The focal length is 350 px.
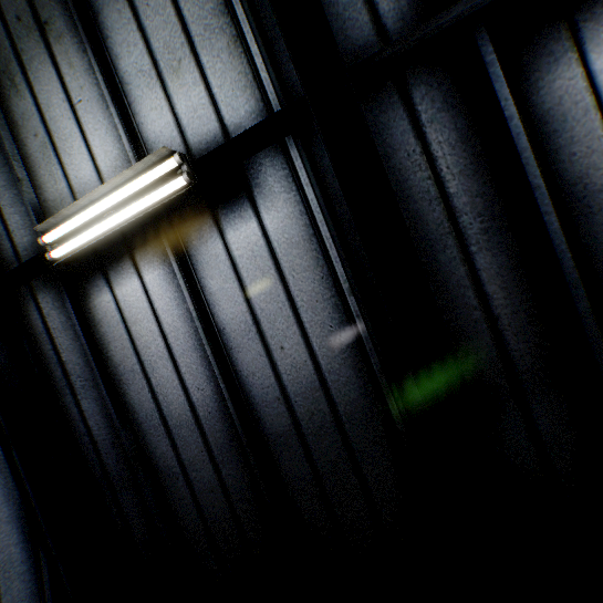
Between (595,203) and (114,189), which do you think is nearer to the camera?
(595,203)

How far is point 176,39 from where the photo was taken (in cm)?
321

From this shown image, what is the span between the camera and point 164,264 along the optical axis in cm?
351

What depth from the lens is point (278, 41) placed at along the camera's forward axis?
2960 mm

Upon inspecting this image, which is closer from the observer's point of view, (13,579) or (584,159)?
(584,159)

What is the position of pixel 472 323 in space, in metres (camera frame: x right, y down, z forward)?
(1.34, 0.18, 2.78)

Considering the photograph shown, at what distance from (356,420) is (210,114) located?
3.04 meters

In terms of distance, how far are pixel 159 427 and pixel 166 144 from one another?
288cm

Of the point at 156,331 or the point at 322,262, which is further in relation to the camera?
the point at 156,331

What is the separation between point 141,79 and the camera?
335cm

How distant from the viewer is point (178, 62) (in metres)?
3.23

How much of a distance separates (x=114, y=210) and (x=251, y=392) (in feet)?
6.76

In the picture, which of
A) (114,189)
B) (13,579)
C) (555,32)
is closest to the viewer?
(555,32)

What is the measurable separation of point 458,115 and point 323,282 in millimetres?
1605

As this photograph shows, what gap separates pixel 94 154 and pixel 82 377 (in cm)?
243

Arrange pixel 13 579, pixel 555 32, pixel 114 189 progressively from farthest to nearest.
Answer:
pixel 13 579
pixel 114 189
pixel 555 32

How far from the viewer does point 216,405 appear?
353 centimetres

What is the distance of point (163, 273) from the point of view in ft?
11.6

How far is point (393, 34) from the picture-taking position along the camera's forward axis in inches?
107

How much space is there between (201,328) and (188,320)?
24 cm

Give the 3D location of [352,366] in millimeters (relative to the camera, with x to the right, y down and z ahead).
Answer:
(443, 579, 3094)

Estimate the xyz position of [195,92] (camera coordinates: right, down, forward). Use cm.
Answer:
(-96, -188, 321)

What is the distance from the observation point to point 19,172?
3.79m
